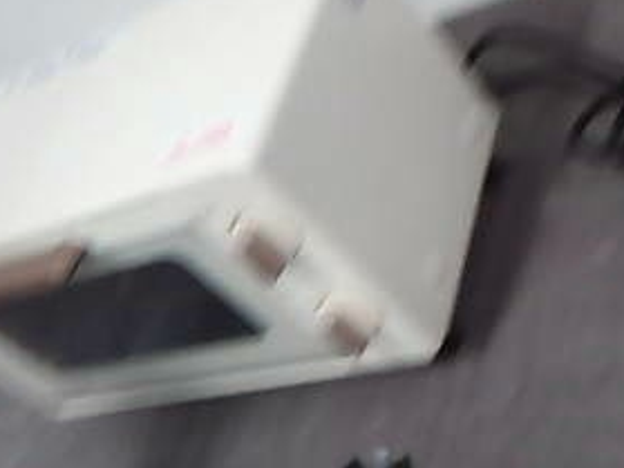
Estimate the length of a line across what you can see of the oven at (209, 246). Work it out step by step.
Physical size ≈ 26.7 cm
Opposite edges: (101, 44), (284, 386)
Size in pixels = √((284 − 101)² + (386 − 44)²) = 388 px
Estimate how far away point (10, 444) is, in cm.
85.8
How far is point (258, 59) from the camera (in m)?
0.536
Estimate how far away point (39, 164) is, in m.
0.633
